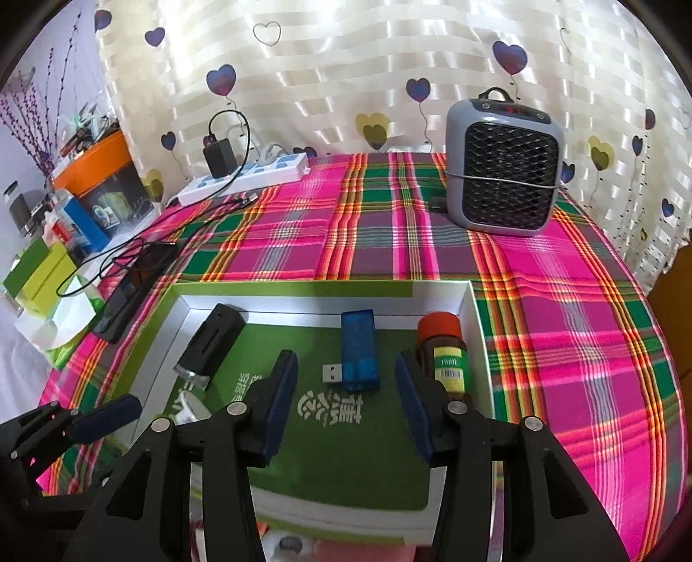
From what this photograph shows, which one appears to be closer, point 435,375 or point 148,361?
point 435,375

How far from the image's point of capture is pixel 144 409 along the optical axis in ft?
0.50

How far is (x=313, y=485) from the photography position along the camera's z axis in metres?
0.12

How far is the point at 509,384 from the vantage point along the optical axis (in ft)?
0.45

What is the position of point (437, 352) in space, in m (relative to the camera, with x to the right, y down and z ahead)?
(0.048, 0.032, 0.129)

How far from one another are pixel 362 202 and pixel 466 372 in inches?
9.49

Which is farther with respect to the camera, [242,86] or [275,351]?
[242,86]

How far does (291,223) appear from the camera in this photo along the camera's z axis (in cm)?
28.9

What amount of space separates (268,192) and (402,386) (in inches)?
14.02

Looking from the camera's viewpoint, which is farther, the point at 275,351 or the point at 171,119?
the point at 171,119

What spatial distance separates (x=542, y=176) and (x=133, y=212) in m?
0.67

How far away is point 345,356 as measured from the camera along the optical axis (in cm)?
15.4

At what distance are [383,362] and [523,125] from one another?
21.8 centimetres

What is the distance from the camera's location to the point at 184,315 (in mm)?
213

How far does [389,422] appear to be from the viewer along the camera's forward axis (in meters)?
0.14

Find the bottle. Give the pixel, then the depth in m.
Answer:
(445, 355), 0.126 m

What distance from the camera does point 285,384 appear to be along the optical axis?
0.09 m

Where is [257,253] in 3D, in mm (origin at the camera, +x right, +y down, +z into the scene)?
(-90, -38, 265)
